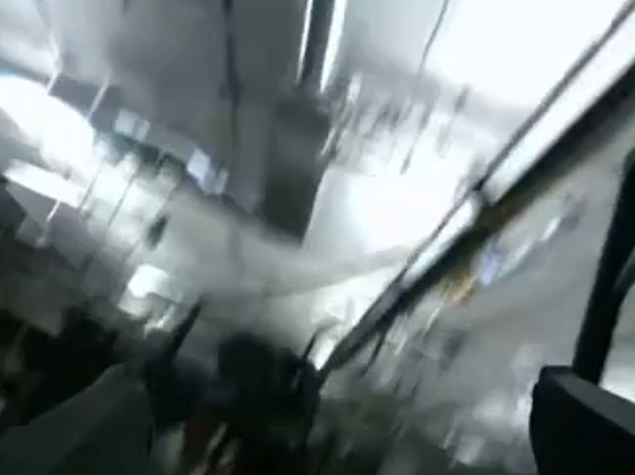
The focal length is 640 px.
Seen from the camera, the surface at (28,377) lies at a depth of 3623 millimetres.
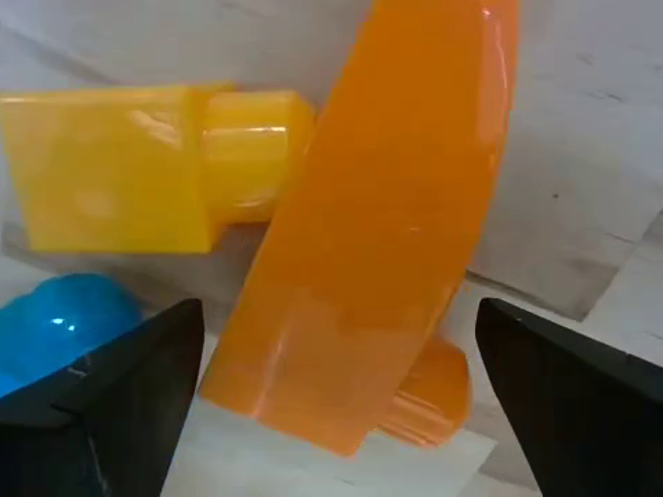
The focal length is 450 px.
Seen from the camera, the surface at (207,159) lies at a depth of 84 millimetres.
